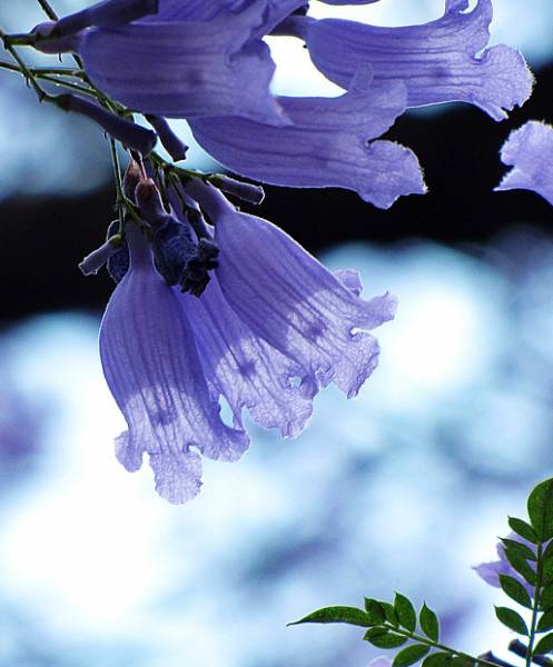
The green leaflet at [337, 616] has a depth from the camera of thirty-four centimetres.
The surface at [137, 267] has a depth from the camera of thirty-eight centimetres.
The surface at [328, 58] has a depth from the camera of thirty-six centimetres.
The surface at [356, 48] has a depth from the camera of thirty-six centimetres.
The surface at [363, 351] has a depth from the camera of thirty-seven centimetres.
